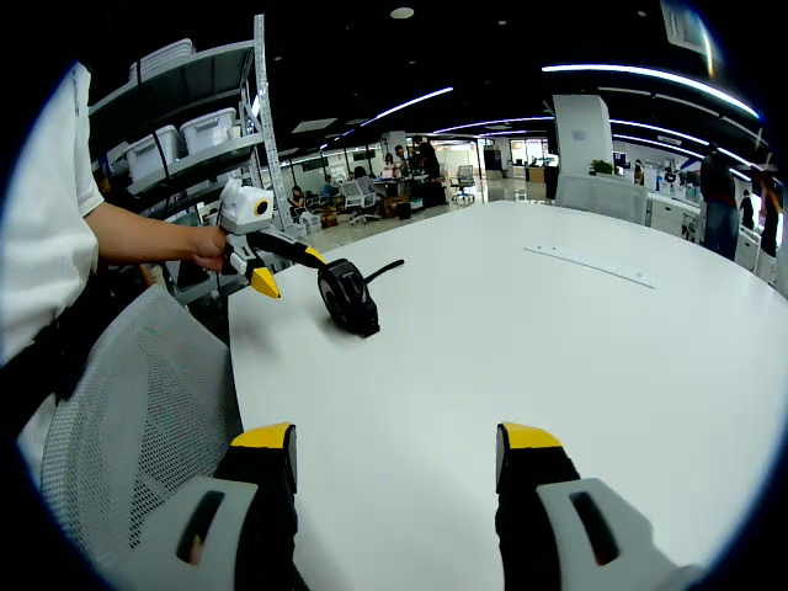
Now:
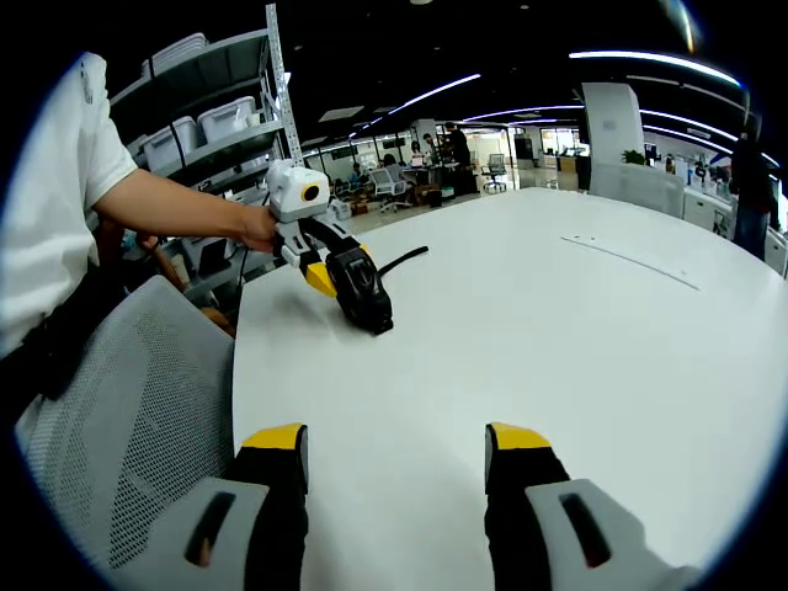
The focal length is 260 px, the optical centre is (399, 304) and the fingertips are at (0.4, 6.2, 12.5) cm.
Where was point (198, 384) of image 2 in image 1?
[201, 391]
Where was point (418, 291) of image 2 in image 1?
[399, 299]
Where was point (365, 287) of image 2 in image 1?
[355, 295]
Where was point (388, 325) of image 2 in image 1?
[375, 328]
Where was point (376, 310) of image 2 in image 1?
[364, 316]
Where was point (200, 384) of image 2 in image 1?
[202, 391]
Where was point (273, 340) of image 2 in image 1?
[268, 346]
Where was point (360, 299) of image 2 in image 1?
[351, 306]
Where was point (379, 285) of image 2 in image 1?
[367, 293]
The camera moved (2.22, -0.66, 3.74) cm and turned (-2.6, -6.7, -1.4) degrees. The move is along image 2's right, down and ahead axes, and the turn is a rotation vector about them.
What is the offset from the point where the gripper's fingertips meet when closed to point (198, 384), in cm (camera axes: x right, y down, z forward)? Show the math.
Match in image 1: (201, 391)
Lens distortion: too large to triangulate
Estimated depth ~ 22.2 cm
Right of the camera ~ -23.0 cm
Down from the camera ~ 9.2 cm
From the fingertips = (right, down, depth) - fingertips = (-23.0, 9.2, 22.2) - (0.4, 6.2, 12.5) = (-23.4, 3.0, 9.7) cm
Between the fingers? no
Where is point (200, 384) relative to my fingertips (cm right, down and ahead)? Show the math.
Match in image 1: (202, 391)
Lens distortion: too large to triangulate
Estimated depth ~ 22.4 cm
Right of the camera ~ -22.9 cm
Down from the camera ~ 9.3 cm
From the fingertips = (right, down, depth) - fingertips = (-22.9, 9.3, 22.4) - (0.4, 6.2, 12.5) = (-23.3, 3.1, 9.9) cm
Between the fingers? no
